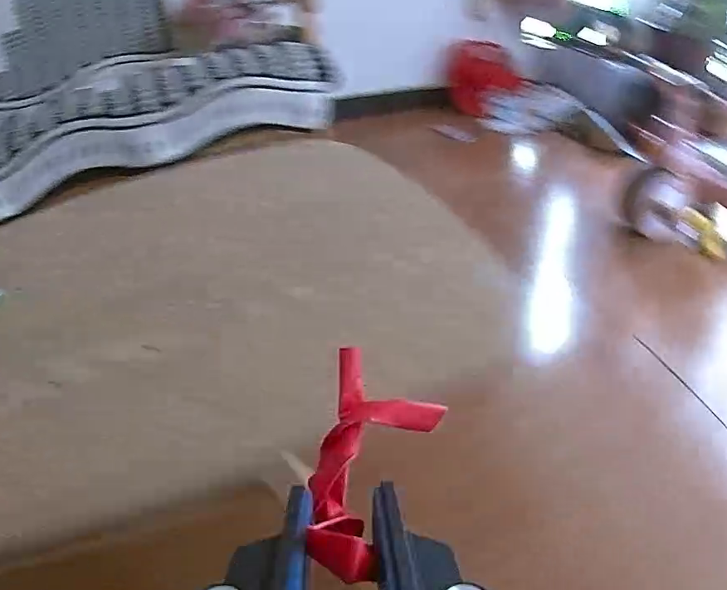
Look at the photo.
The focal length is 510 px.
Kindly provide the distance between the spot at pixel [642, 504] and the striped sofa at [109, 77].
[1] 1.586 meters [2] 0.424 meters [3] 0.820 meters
1
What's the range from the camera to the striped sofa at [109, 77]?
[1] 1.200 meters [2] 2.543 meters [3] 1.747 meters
1
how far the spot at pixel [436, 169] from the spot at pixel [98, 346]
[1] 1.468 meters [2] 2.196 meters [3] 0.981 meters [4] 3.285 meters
1
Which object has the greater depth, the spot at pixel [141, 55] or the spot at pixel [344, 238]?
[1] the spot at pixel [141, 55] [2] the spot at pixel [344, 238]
1
